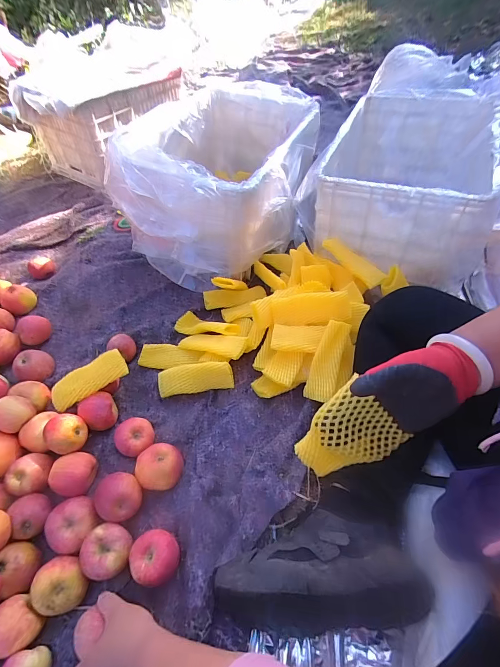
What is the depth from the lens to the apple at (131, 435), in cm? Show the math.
Edges: (113, 437), (154, 437)
Real size parallel to the image plane ~ 7.6 cm
Size in the image = 154 - 113 = 41 px
Focal length ~ 330 px
Distance from the camera = focal length * real size / size in the image = 330 * 7.6 / 41 = 61.2 cm
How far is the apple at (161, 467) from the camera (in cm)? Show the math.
Edges: (134, 467), (183, 467)
Real size parallel to the image plane ~ 8.5 cm
Size in the image = 183 - 134 = 49 px
Distance from the camera = focal length * real size / size in the image = 330 * 8.5 / 49 = 57.2 cm
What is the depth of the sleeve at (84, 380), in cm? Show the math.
Edges: (51, 401), (124, 358)
Real size parallel to the image plane ~ 16.0 cm
Size in the image = sqrt((124 - 51)**2 + (401 - 358)**2) = 85 px
Distance from the camera = focal length * real size / size in the image = 330 * 16.0 / 85 = 62.1 cm
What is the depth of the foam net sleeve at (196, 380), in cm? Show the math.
Edges: (157, 383), (232, 373)
Real size parallel to the image plane ~ 15.1 cm
Size in the image = sqrt((232 - 157)**2 + (383 - 373)**2) = 76 px
Distance from the camera = focal length * real size / size in the image = 330 * 15.1 / 76 = 65.6 cm
